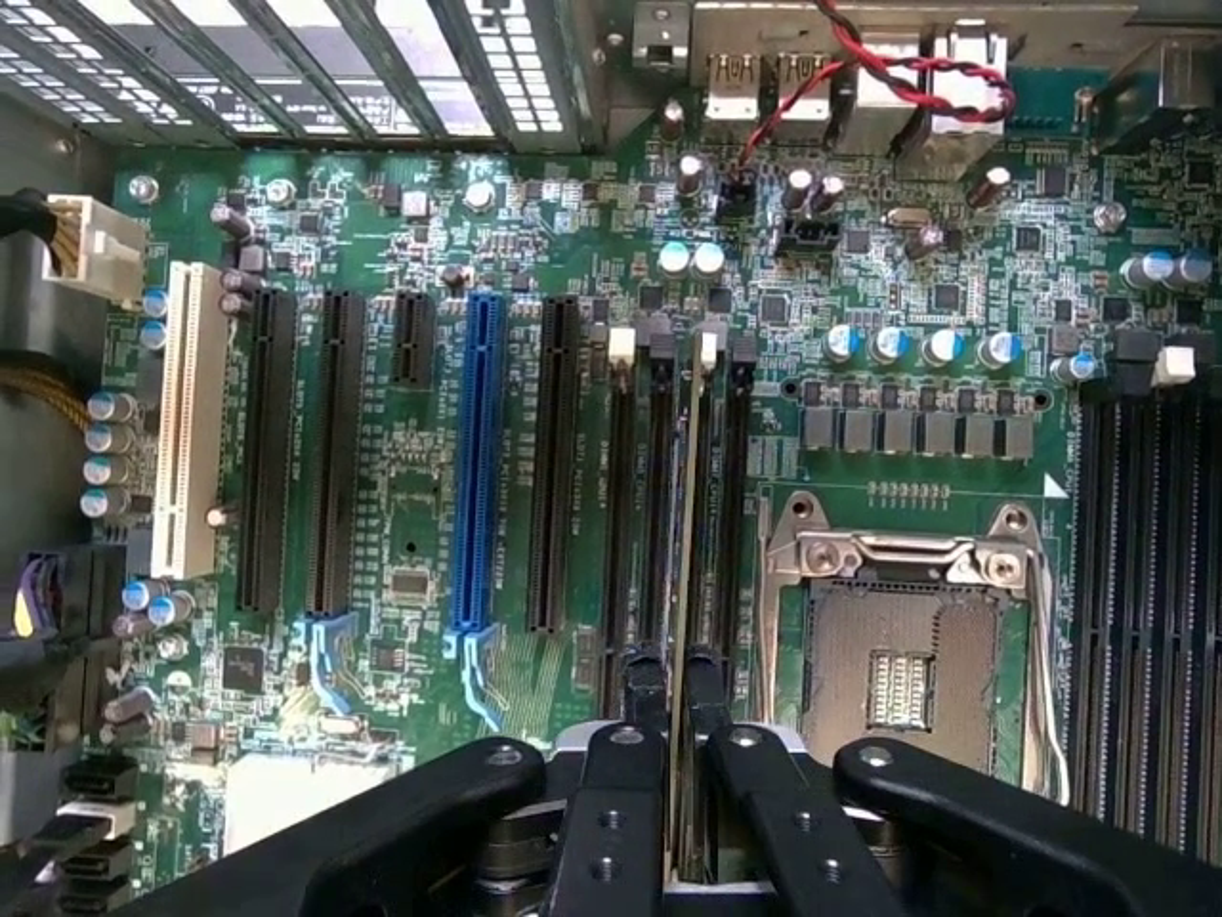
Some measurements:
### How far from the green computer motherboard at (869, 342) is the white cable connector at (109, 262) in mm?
207

